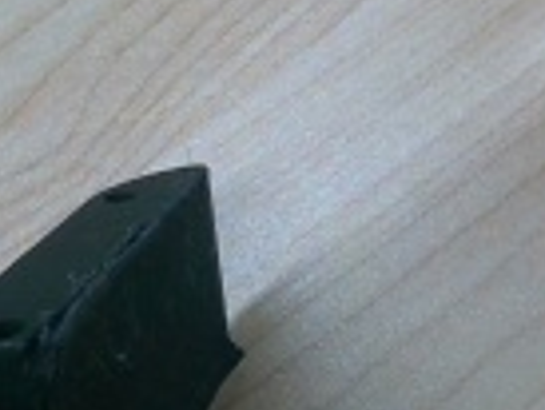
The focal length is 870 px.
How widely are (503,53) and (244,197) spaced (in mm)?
40

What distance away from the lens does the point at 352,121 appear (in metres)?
0.12

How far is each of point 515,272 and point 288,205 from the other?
3.0 cm

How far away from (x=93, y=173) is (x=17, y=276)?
0.04 meters

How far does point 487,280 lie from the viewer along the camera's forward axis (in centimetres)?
10.4

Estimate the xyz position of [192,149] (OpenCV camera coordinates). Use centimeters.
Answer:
(-1.0, -0.7, 12.1)

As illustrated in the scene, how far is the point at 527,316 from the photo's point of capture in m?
0.10

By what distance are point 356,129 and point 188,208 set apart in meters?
0.04

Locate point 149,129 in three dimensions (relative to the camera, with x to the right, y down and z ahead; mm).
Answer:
(-15, -10, 124)

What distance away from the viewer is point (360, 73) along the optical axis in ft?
0.40

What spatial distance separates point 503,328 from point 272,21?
56mm

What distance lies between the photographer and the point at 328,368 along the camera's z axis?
0.10 m

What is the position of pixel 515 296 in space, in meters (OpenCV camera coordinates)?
(0.029, 0.011, 0.102)

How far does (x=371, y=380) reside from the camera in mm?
101

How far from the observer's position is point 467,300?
0.10 metres

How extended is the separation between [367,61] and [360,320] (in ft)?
0.12

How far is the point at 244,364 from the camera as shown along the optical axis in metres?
0.11

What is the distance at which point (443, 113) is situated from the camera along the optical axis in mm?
116
